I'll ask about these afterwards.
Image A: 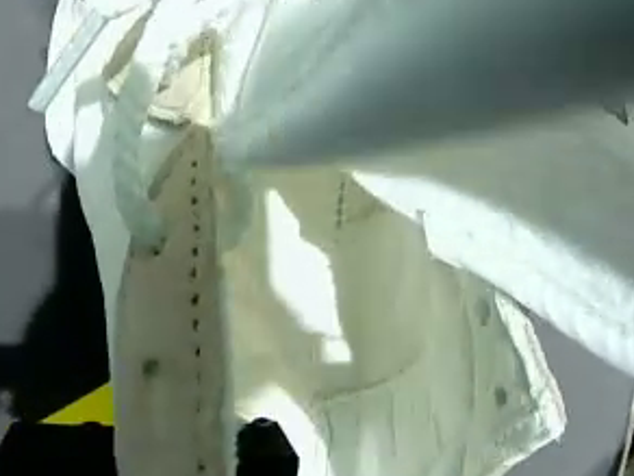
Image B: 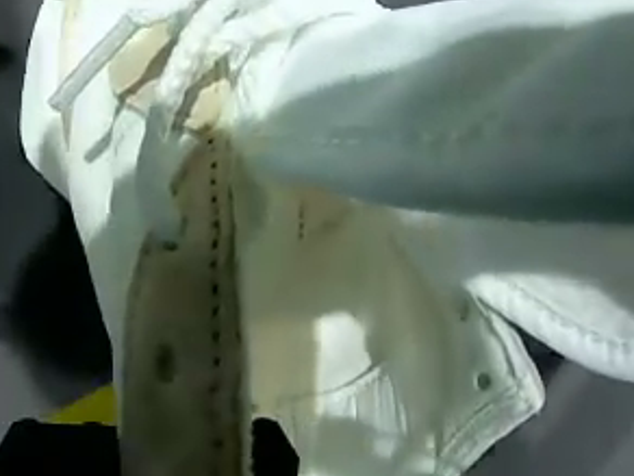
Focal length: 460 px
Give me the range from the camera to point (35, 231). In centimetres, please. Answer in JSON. {"answer_cm": 16.7}
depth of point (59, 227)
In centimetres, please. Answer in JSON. {"answer_cm": 17.0}
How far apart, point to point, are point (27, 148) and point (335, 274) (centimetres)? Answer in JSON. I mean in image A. {"answer_cm": 12.1}
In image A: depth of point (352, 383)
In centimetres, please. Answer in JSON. {"answer_cm": 18.5}
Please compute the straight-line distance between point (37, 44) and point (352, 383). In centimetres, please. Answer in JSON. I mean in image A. {"answer_cm": 18.0}
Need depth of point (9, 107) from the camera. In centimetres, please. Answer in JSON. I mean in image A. {"answer_cm": 12.7}
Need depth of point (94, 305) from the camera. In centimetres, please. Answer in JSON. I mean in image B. {"answer_cm": 17.4}
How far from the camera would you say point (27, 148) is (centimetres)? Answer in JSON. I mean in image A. {"answer_cm": 13.0}
